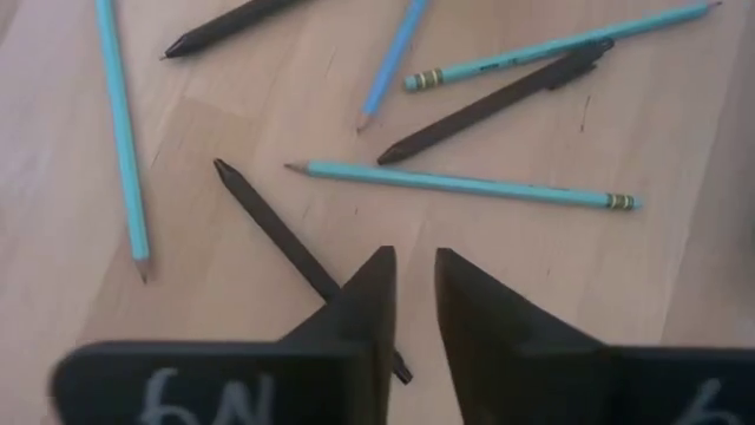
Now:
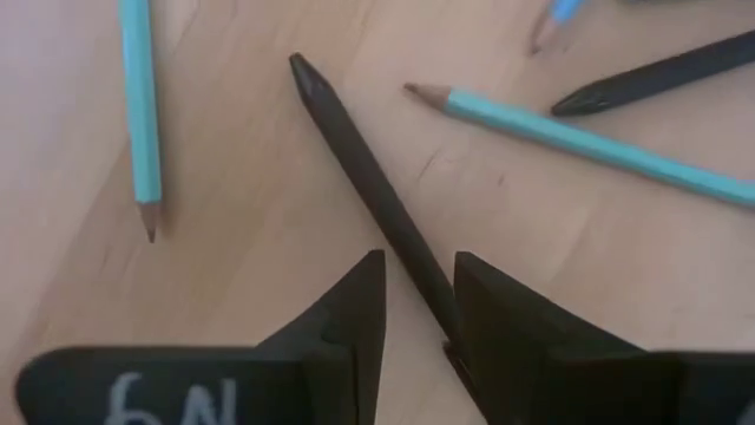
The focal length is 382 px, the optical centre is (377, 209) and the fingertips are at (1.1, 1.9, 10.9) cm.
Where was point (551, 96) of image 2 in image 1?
[376, 153]
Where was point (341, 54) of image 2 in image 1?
[245, 154]
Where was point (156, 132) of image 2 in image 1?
[142, 217]
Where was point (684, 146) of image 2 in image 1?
[469, 168]
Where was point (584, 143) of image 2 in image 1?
[402, 178]
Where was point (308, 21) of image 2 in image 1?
[224, 138]
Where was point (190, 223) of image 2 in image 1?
[167, 269]
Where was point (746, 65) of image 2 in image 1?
[494, 115]
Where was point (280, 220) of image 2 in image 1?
[222, 260]
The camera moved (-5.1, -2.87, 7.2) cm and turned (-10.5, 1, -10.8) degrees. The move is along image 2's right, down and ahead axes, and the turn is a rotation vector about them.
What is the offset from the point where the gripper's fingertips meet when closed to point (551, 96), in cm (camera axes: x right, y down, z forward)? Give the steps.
In image 1: (376, 153)
Lens distortion: small
With the camera's turn undone = (376, 153) rotated by (10.5, -1, 10.8) degrees = (387, 79)
Parallax in x = 387 - 551 = -164 px
Pixels from centre = 387 - 377 = 10 px
Depth = (focal length · move right - pixels from centre · move ahead) / parallax = (382 · (-5.1) - 10 · 7.2) / (-164) = (-1948.2 - 72) / (-164) = -2020.2 / (-164) = 12.3 cm
Right of the camera = (x - centre x) · depth / focal length = (551 - 377) · 12.3 / 382 = 5.6 cm
Down from the camera = (y - centre y) · depth / focal length = (96 - 209) · 12.3 / 382 = -3.6 cm
From the fingertips = (right, down, depth) - fingertips = (5.6, -3.6, 12.3) - (1.1, 1.9, 10.9) = (4.5, -5.5, 1.4) cm
Between the fingers? no
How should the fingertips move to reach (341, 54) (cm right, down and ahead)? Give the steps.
In image 1: (245, 154)
Lens distortion: small
With the camera's turn undone = (245, 154) rotated by (10.5, -1, 10.8) degrees = (251, 53)
Parallax in x = 251 - 341 = -90 px
Pixels from centre = 251 - 377 = -126 px
Depth = (focal length · move right - pixels from centre · move ahead) / parallax = (382 · (-5.1) - (-126) · 7.2) / (-90) = (-1948.2 - (-907.2)) / (-90) = -1041 / (-90) = 11.6 cm
Right of the camera = (x - centre x) · depth / focal length = (341 - 377) · 11.6 / 382 = -1.1 cm
Down from the camera = (y - centre y) · depth / focal length = (54 - 209) · 11.6 / 382 = -4.7 cm
From the fingertips = (right, down, depth) - fingertips = (-1.1, -4.7, 11.6) - (1.1, 1.9, 10.9) = (-2.2, -6.6, 0.7) cm
Between the fingers? no
